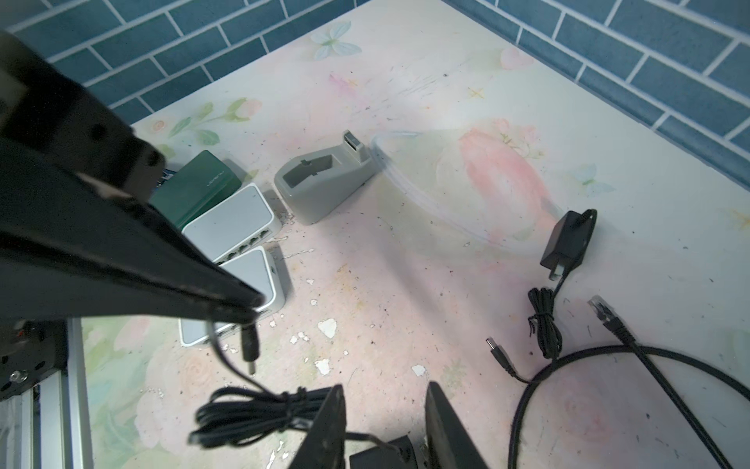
Someone directly behind the camera, looking where it looks, wants to face the plug. Should they turn right or left?
Options: left | right
left
Comparing closeness to the camera, which of these claims is accurate: the plug is nearer or the grey dispenser is nearer?
Options: the grey dispenser is nearer | the plug is nearer
the plug is nearer
For an observer way out past the grey dispenser and the plug, facing the camera, which would be the background object, the plug or the grey dispenser?
Options: the grey dispenser | the plug
the plug
